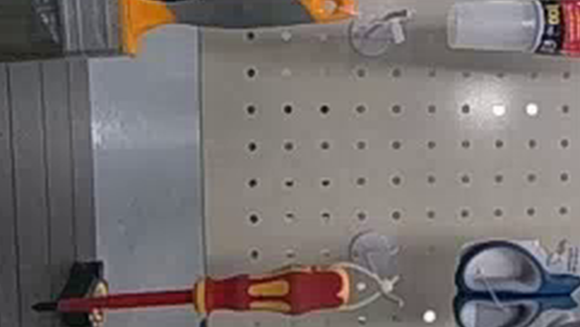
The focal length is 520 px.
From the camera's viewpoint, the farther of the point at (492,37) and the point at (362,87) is the point at (362,87).
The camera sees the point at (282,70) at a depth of 16.4 inches.
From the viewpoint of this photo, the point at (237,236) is 16.8 inches away.
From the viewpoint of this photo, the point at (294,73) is 16.4 inches away.
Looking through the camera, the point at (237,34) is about 16.4 inches away.
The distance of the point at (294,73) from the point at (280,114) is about 1.4 inches.
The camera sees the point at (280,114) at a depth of 16.5 inches.
